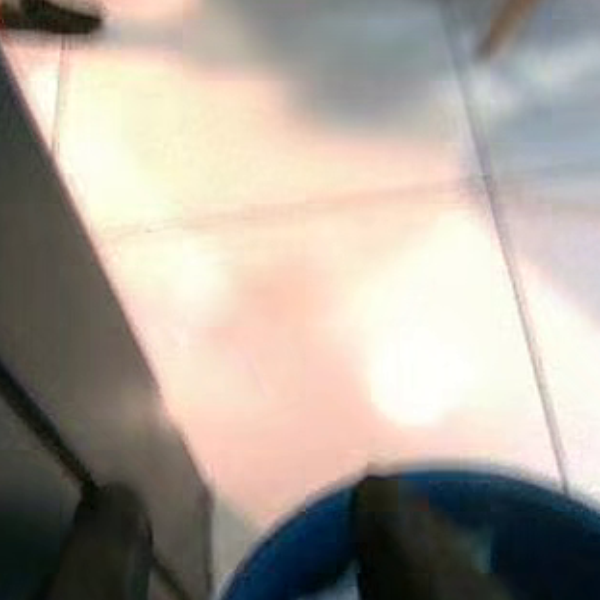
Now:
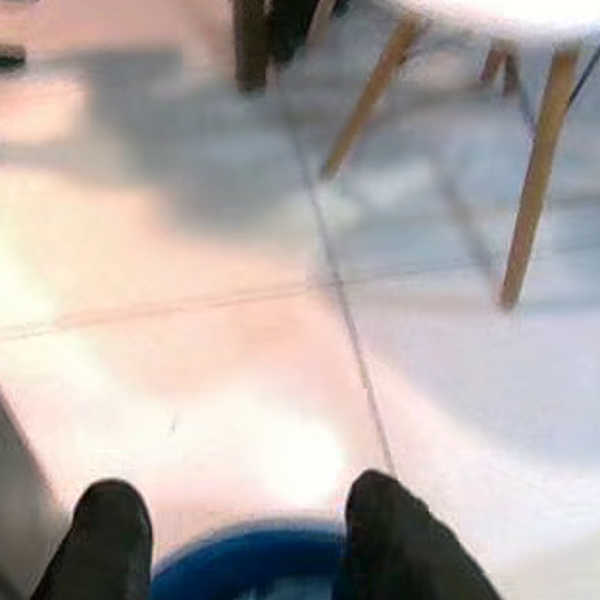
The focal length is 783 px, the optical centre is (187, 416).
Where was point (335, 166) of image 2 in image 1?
[495, 43]
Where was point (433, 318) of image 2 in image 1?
out of view
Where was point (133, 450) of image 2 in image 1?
[251, 367]
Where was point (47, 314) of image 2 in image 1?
[158, 213]
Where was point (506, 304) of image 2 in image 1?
out of view
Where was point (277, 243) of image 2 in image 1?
[421, 134]
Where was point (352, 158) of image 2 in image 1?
[517, 33]
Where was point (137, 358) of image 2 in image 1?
[257, 264]
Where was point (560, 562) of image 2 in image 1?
out of view
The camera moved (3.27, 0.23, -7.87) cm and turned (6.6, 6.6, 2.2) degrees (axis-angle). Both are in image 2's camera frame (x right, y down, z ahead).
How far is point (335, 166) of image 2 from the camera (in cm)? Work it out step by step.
In image 1: (495, 43)
Lens distortion: small
Without the rotation = (495, 43) rotated by (-6.6, -6.6, -2.2) degrees = (372, 150)
Parallax in x = 372 − 335 = 37 px
Pixels from centre = 372 − 187 = 185 px
Depth = (focal length × move right − pixels from centre × move ahead) / parallax = (783 × 3.27 − 185 × (-7.87)) / 37 = (2560.41 − (-1455.95)) / 37 = 4016.36 / 37 = 108.6 cm
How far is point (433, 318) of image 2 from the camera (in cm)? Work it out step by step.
In image 1: out of view, so can't triangulate
Depth ≈ 95.1 cm
